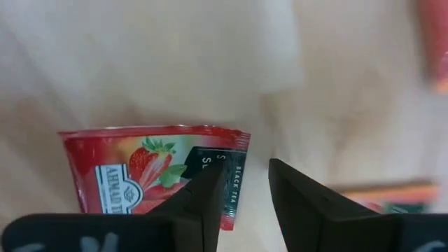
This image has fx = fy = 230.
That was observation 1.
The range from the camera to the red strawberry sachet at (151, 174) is 0.09 m.
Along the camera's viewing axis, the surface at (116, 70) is 0.08 m out.
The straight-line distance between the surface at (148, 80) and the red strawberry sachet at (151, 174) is 0.04 m.
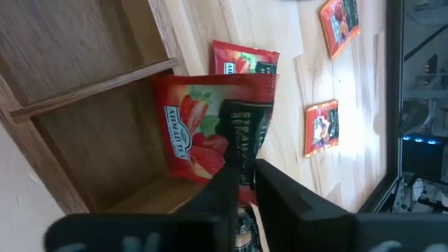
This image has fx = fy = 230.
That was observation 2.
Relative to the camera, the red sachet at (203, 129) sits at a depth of 0.11 m.
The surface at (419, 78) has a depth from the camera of 3.11 m.
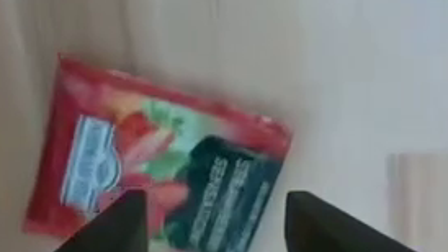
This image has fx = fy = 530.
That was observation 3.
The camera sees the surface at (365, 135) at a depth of 0.17 m.
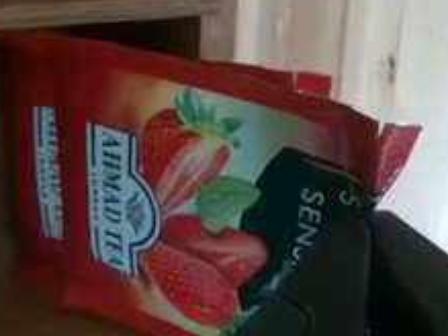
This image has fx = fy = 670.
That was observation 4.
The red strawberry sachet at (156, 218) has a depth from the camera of 0.13 m.
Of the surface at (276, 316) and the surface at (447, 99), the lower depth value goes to the surface at (276, 316).
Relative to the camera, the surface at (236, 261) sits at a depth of 0.13 m.
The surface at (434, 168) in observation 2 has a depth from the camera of 2.71 m.
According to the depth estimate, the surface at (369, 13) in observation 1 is 0.08 m from the camera.
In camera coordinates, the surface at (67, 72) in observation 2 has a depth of 0.12 m.
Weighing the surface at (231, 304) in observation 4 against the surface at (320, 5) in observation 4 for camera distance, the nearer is the surface at (231, 304) in observation 4.
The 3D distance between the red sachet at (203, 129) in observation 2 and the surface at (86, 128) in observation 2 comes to 0.08 m.
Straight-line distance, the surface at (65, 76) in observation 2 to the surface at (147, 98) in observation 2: 0.05 m.
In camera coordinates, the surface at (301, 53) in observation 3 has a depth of 0.16 m.
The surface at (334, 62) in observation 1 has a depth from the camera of 0.09 m.
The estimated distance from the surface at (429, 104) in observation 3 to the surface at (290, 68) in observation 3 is 0.04 m.
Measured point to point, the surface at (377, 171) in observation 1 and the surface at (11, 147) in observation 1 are 0.17 m apart.
